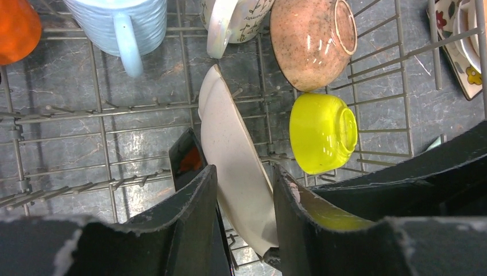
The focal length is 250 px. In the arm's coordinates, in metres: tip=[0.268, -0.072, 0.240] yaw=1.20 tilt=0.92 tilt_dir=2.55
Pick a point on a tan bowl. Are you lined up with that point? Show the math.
Tan bowl: pixel (313, 29)
Spot straight below the gripper: (236, 166)
Gap right in the image ≈ 0.103 m
Gap up in the image ≈ 0.137 m
Image right, in the arm's axes = (cos(yaw), sin(yaw)) = (cos(1.20), sin(1.20)) = (0.362, 0.932)
Image up, in the arm's axes = (-sin(yaw), cos(yaw)) = (-0.932, 0.362)
Move = gap right · image right + gap up · image up = 0.103 · (0.362, 0.932) + 0.137 · (-0.932, 0.362) = (-0.090, 0.146) m
New position = tip + move = (0.268, -0.072) + (-0.090, 0.146) = (0.178, 0.074) m
Length of the move = √((-0.090)² + 0.146²) = 0.172 m
Lined up (within 0.02 m)? 0.172 ≥ 0.02, so no
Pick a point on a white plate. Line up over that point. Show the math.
White plate: pixel (246, 201)
Spot straight below the gripper: (236, 166)
Gap right in the image ≈ 0.006 m
Gap up in the image ≈ -0.023 m
Image right, in the arm's axes = (cos(yaw), sin(yaw)) = (cos(1.20), sin(1.20)) = (0.362, 0.932)
Image up, in the arm's axes = (-sin(yaw), cos(yaw)) = (-0.932, 0.362)
Move = gap right · image right + gap up · image up = 0.006 · (0.362, 0.932) + (-0.023) · (-0.932, 0.362) = (0.024, -0.003) m
New position = tip + move = (0.268, -0.072) + (0.024, -0.003) = (0.292, -0.075) m
Length of the move = √(0.024² + (-0.003)²) = 0.024 m
Lined up before the move (within 0.02 m)? 0.024 ≥ 0.02, so no
